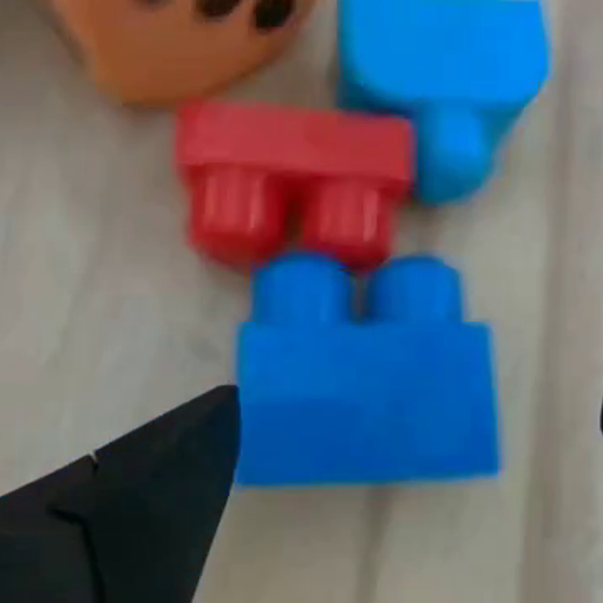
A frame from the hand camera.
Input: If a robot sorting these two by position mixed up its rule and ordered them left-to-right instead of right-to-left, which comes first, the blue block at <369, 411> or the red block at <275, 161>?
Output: the red block
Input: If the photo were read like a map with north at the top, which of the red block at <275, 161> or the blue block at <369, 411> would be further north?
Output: the red block
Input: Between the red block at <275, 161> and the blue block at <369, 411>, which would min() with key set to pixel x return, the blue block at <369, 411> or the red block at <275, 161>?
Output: the red block
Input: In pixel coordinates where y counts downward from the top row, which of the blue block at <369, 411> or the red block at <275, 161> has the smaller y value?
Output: the red block
